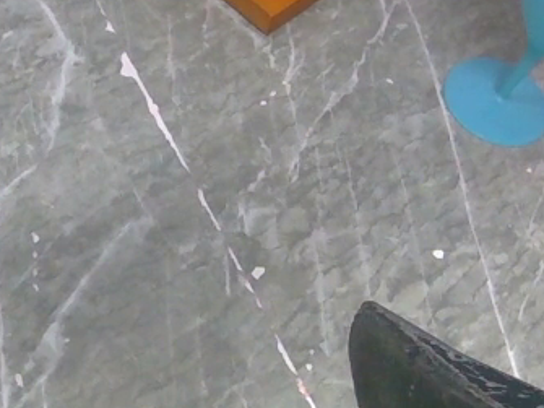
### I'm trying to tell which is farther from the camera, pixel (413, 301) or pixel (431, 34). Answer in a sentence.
Pixel (431, 34) is further.

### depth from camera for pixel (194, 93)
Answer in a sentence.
It's about 458 millimetres away.

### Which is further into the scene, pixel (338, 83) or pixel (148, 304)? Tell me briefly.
Pixel (338, 83), by depth.

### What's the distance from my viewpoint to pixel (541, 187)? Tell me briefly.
Approximately 480 millimetres.

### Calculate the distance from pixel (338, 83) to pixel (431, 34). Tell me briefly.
Around 91 millimetres, point to point.

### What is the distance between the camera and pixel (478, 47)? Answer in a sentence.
It's roughly 533 millimetres from the lens.

